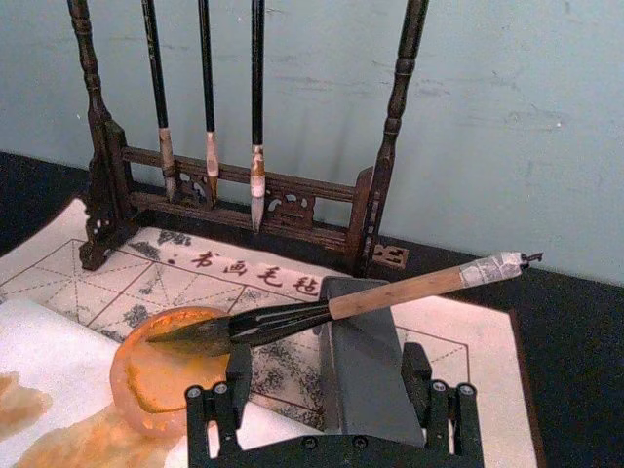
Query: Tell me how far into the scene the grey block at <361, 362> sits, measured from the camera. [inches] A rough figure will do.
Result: approx. 9 inches
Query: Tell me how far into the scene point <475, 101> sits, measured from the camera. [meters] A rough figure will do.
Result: approx. 0.36 meters
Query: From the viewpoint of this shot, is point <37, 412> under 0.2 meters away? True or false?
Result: false
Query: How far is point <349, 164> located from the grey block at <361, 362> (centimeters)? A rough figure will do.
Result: approx. 26 centimeters
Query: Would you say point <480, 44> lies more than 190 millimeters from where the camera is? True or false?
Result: true
